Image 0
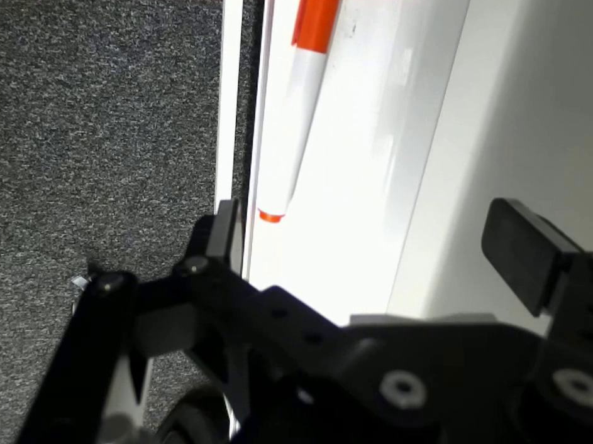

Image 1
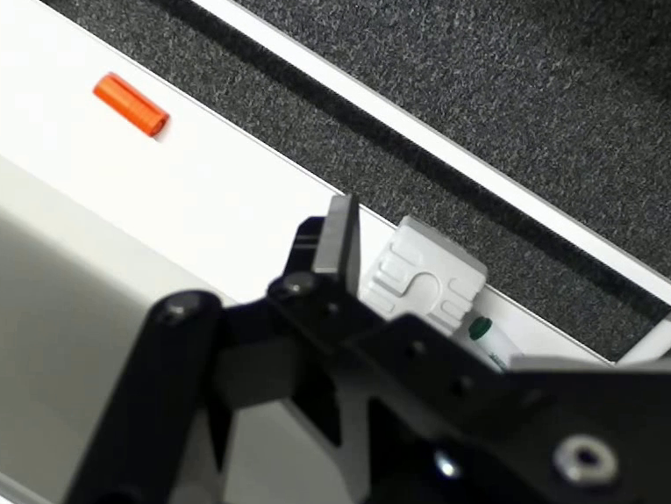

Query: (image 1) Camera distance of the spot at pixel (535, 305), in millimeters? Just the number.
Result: 1052
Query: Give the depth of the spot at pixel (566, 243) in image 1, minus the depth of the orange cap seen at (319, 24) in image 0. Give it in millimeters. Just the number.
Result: 785
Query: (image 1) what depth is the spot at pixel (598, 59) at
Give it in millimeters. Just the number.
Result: 868
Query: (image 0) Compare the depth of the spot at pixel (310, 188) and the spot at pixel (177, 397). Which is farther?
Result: spot at pixel (177, 397)
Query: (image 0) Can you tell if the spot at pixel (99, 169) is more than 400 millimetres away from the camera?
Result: yes
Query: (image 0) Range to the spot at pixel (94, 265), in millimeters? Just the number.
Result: 924
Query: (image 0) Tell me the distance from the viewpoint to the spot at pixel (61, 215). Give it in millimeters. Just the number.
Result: 856
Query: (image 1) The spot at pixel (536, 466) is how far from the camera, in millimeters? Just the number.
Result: 71
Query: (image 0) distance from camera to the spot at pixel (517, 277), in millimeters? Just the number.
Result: 151
